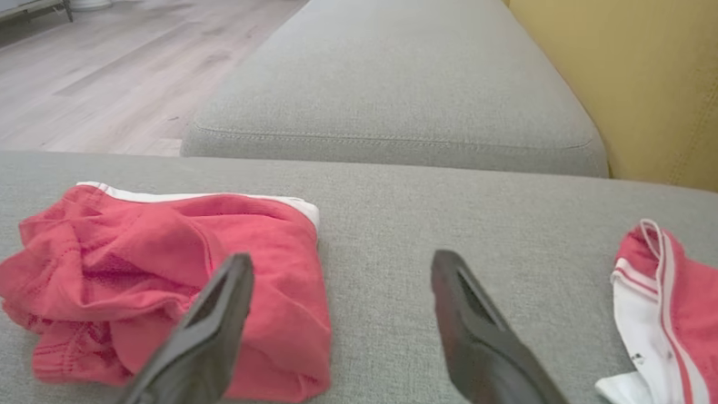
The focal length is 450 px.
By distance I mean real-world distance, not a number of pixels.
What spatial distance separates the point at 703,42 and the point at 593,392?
426 mm

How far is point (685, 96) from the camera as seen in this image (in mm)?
491

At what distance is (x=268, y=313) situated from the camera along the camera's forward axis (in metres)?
0.182

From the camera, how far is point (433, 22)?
0.896 meters

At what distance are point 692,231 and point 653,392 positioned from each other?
0.200m

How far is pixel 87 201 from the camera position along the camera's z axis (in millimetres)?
250

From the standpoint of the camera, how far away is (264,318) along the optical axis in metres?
0.180

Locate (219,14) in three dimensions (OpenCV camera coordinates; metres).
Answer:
(-0.889, -1.195, 2.870)

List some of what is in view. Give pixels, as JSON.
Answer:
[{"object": "garment", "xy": [172, 286]}]

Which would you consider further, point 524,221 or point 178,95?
point 178,95

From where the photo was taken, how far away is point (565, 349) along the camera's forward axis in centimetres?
22.9

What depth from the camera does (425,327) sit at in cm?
23.7

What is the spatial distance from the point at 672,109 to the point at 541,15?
2.030 ft

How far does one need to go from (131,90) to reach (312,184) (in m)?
1.615

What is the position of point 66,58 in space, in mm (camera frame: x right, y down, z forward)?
(-1375, -678, 2058)

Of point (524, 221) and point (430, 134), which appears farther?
point (430, 134)

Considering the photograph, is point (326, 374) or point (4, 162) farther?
point (4, 162)

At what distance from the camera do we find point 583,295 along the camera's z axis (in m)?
0.263
